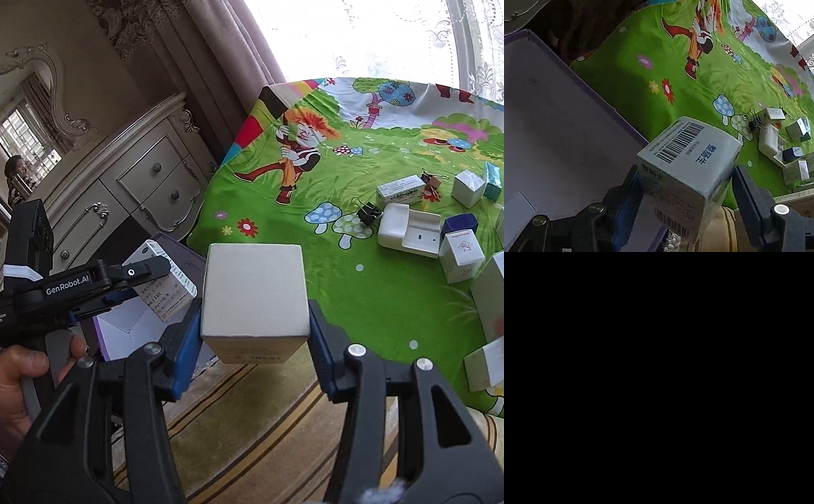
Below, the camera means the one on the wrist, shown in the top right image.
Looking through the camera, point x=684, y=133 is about 10.5 centimetres away.
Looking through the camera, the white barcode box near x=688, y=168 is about 9.0 centimetres away.
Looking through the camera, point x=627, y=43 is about 24.5 centimetres away.
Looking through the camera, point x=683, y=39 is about 33.4 centimetres away.
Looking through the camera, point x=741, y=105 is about 36.7 centimetres away.
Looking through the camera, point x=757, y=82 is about 43.8 centimetres away.
